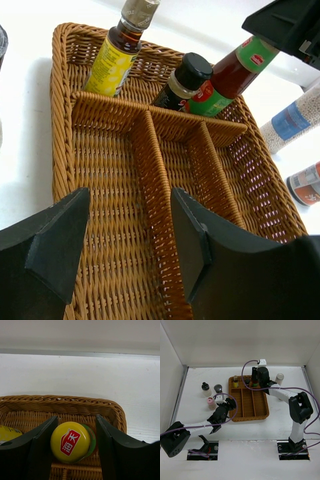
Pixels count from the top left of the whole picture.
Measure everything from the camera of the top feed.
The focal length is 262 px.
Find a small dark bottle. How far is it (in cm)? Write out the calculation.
Position in the image: (184, 82)
Edges: (170, 76), (195, 93)
Apparent size = √((195 - 170)² + (93 - 76)²) = 30 px
Physical size ≈ 3.7 cm
Distance from the camera = focal length × physical size / apparent size = 262 × 3.7 / 30 = 32.3 cm
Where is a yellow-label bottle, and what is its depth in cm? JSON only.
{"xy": [110, 59], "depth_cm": 26.7}
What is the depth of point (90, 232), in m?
0.256
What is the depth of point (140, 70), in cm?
40.0
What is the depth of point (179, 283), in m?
0.235
